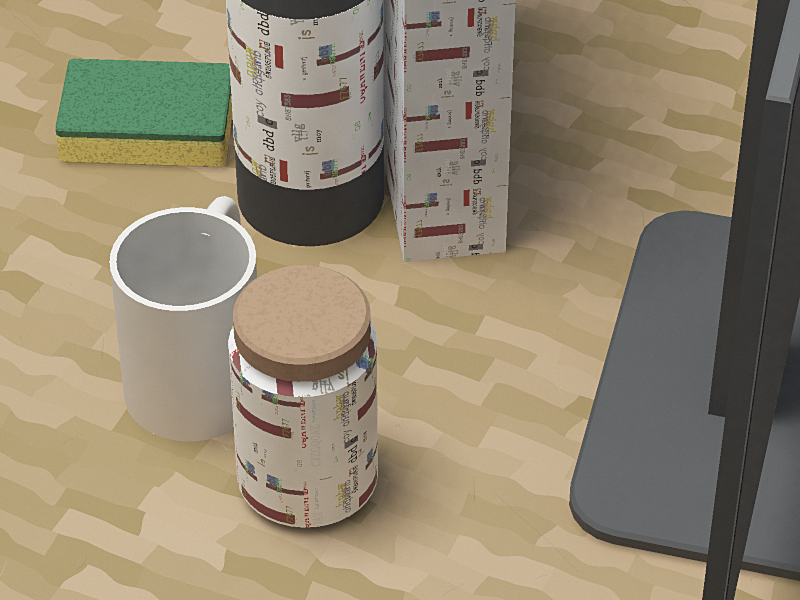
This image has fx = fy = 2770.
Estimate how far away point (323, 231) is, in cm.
140.3
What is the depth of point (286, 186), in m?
1.381
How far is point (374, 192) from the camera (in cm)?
140.9
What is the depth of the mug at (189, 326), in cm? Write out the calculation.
Physical span ≈ 11.2 cm
Opposite edges: (177, 208), (201, 440)
Span in the image = √((201 - 177)² + (440 - 208)²) = 233 px
Depth = focal length × physical span / span in the image = 2770 × 11.2 / 233 = 133.2 cm
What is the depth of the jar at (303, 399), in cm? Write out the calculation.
Physical span ≈ 12.4 cm
Opposite edges: (302, 265), (305, 526)
Span in the image = √((305 - 302)² + (526 - 265)²) = 261 px
Depth = focal length × physical span / span in the image = 2770 × 12.4 / 261 = 131.6 cm
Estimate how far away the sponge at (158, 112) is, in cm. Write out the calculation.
Physical span ≈ 9.0 cm
Opposite edges: (59, 109), (231, 115)
Span in the image = √((231 - 59)² + (115 - 109)²) = 172 px
Depth = focal length × physical span / span in the image = 2770 × 9.0 / 172 = 144.9 cm
